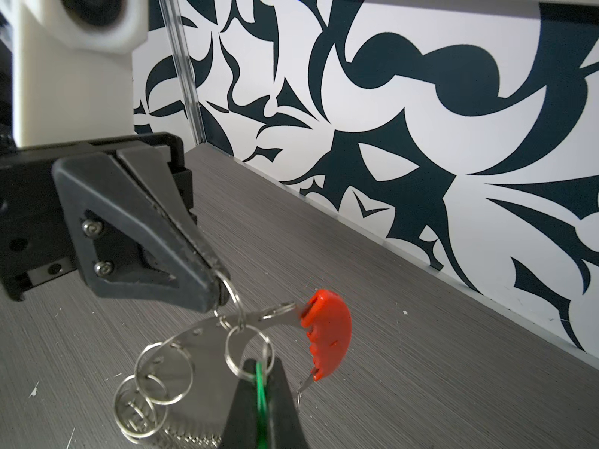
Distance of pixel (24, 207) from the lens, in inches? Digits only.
3.3
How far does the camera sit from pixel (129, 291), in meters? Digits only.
0.106
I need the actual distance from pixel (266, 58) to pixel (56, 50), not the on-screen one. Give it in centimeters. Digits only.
53.8
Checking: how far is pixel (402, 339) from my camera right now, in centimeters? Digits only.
45.2
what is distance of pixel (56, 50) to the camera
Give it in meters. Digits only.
0.082
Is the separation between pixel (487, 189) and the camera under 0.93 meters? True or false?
true
